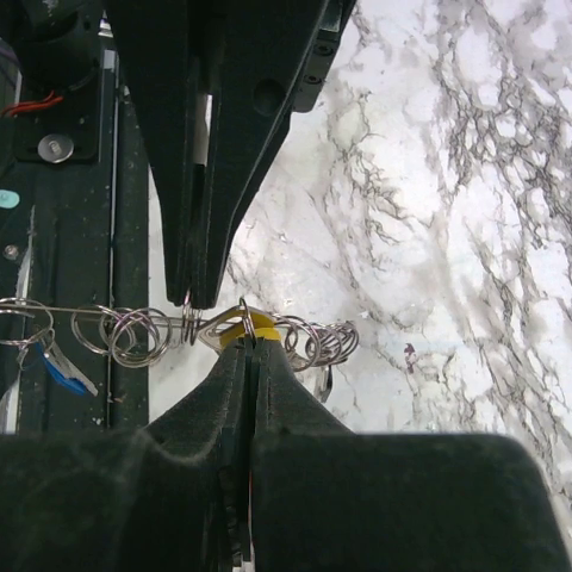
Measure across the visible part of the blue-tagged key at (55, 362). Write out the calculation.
Real size ≈ 5.2 cm
Edge pixels: (38, 344), (84, 393)
Apparent size = √((84 - 38)² + (393 - 344)²) = 67 px
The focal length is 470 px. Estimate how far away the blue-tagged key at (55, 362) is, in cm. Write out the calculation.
Depth = focal length × real size / apparent size = 470 × 5.2 / 67 = 36.5 cm
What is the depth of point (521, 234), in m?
0.434
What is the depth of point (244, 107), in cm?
11.7
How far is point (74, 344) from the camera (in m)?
0.357
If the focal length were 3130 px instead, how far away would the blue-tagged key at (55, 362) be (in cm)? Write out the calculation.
Depth = focal length × real size / apparent size = 3130 × 5.2 / 67 = 242.9 cm
